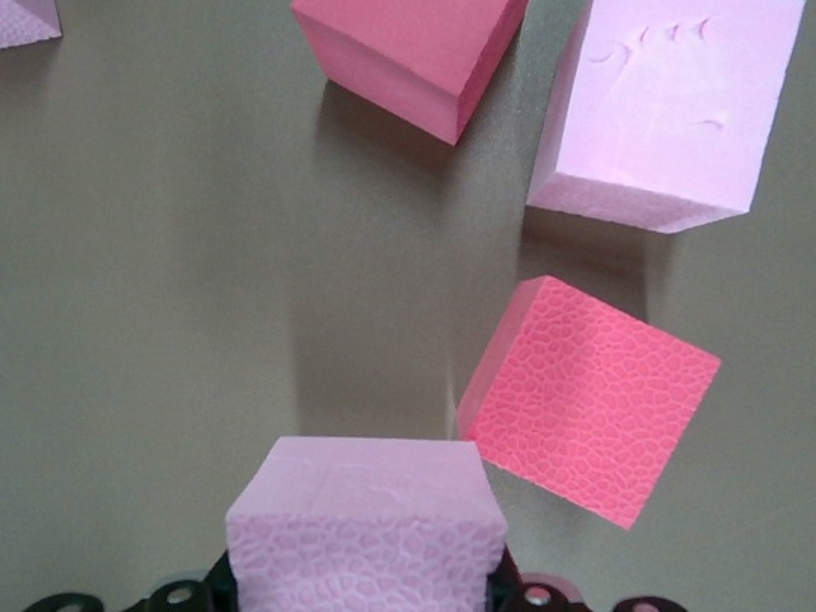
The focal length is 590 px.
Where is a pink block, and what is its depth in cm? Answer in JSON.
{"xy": [366, 553], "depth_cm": 12.5}
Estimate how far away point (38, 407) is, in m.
0.253
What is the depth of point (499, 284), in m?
0.239
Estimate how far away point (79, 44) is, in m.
0.239
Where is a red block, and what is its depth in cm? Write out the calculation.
Location: (585, 401)
Opposite edges: (539, 485), (624, 313)
Apparent span = √((624 − 539)² + (485 − 313)²) = 192 px
Physical span ≈ 5.9 cm
Distance from the camera = focal length × physical span ÷ apparent span = 590 × 5.9 ÷ 192 = 18.1 cm
